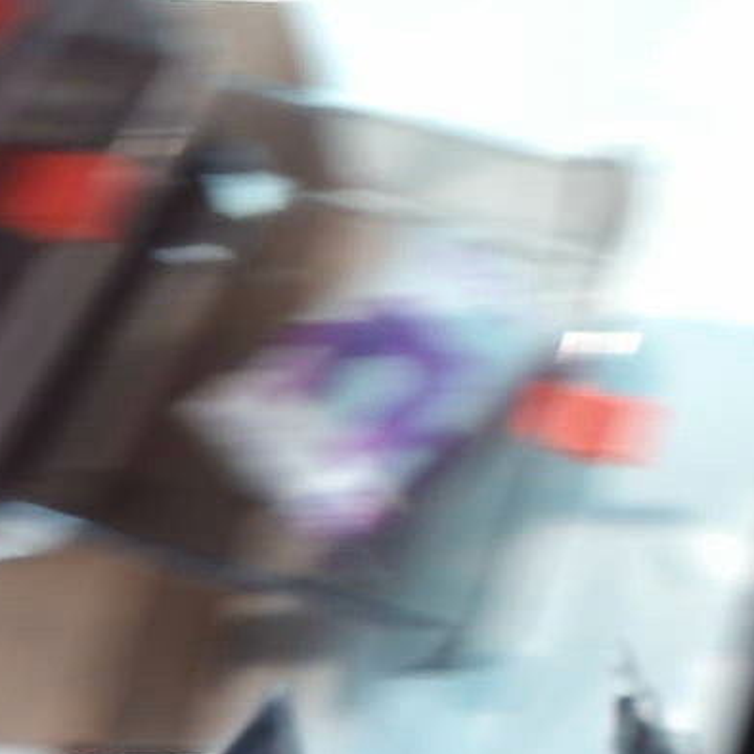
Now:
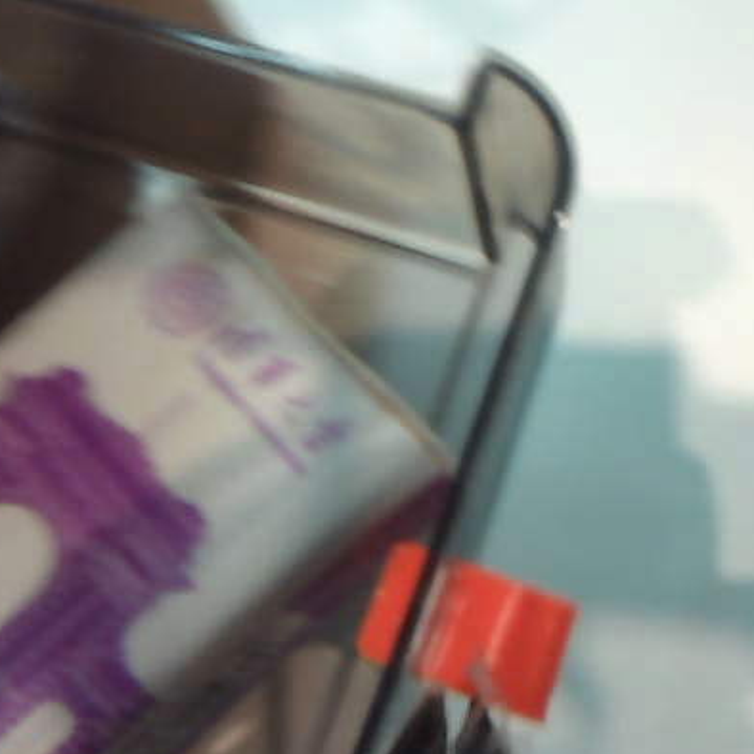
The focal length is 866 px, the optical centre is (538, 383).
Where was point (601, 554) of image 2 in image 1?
[541, 480]
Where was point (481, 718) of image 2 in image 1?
on the gripper
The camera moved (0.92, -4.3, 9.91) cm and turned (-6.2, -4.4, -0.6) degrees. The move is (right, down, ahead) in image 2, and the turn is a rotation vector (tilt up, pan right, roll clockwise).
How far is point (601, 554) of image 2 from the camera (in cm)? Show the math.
Match in image 1: (541, 480)
Lens distortion: small
With the camera's turn undone = (541, 480) rotated by (6.2, 4.4, 0.6) degrees = (607, 386)
Disparity in y = 386 − 554 = -168 px
Pixels from centre = 386 − 383 = 3 px
Depth = (focal length × move down − pixels from centre × move ahead) ÷ disparity = (866 × (-4.3) − 3 × 9.91) ÷ (-168) = (-3723.8 − 29.73) ÷ (-168) = -3753.53 ÷ (-168) = 22.3 cm
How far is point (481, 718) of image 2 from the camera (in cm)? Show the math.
Match in image 1: it moves with the camera, so can't triangulate
Depth by eye ≈ 8.9 cm
